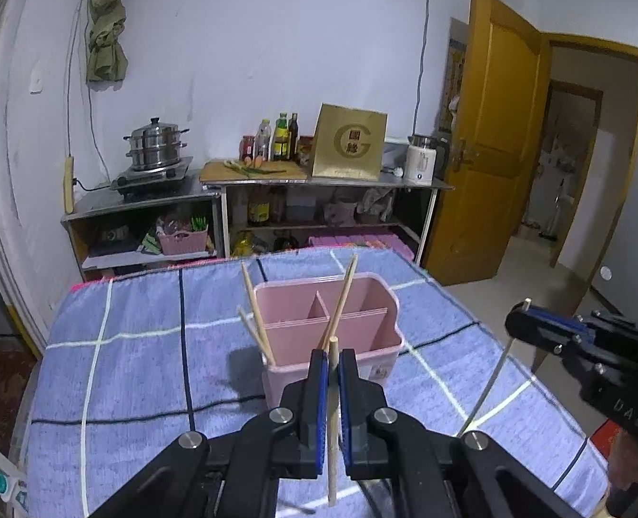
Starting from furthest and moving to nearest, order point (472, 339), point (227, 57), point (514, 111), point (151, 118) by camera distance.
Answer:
point (514, 111) → point (227, 57) → point (151, 118) → point (472, 339)

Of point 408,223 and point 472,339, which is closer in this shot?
point 472,339

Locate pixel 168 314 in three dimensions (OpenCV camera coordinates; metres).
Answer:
(-0.258, 0.091, 0.446)

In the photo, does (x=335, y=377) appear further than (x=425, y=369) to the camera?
No

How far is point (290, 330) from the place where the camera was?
0.290 metres

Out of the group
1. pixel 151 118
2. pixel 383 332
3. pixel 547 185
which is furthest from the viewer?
pixel 547 185

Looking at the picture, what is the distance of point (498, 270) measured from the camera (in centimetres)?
216.1

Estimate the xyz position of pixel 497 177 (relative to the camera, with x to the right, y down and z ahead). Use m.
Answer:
(1.107, -0.537, 1.540)

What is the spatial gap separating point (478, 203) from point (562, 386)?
1.169 m

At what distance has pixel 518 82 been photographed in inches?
47.88

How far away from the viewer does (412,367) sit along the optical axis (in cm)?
39.1

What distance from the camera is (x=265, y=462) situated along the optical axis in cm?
6.0

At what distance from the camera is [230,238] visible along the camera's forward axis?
148.8 centimetres

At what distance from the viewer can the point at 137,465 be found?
8.63 inches

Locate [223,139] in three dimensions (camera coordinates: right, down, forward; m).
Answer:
(-0.513, -0.641, 1.413)

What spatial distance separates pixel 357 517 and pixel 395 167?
4.916ft

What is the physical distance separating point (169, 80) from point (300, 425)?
1.661 meters

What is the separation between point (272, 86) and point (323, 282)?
1.404 meters

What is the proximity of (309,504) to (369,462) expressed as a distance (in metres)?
0.251

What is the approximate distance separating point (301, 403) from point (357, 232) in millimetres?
1645

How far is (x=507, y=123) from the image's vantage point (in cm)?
135.3

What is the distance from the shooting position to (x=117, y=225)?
1134 mm

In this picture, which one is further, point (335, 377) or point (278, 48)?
point (278, 48)
